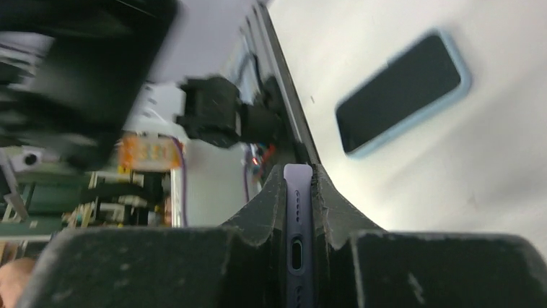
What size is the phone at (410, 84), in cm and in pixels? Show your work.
Real span ~ 14.6 cm
Opposite edges: (338, 127), (459, 56)
Apparent span = sqrt((459 - 338)**2 + (127 - 56)**2) = 140 px
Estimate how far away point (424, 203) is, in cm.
27.8
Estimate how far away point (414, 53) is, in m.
0.300
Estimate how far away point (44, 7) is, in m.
0.137
